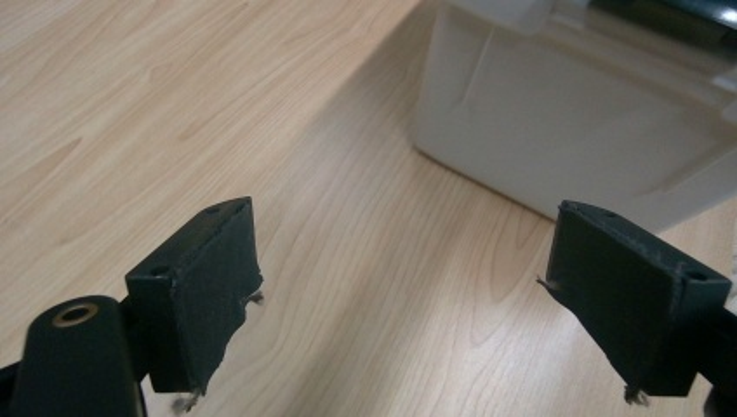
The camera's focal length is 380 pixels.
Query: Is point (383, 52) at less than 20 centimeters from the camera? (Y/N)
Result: N
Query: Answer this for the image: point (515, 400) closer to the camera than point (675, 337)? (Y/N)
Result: N
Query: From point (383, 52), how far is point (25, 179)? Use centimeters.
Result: About 26.2 centimeters, straight-line.
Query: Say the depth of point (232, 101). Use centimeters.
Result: It's 27.3 centimeters away.
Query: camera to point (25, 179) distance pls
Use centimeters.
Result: It's 23.1 centimeters away.
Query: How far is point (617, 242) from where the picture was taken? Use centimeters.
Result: The depth is 7.7 centimeters.
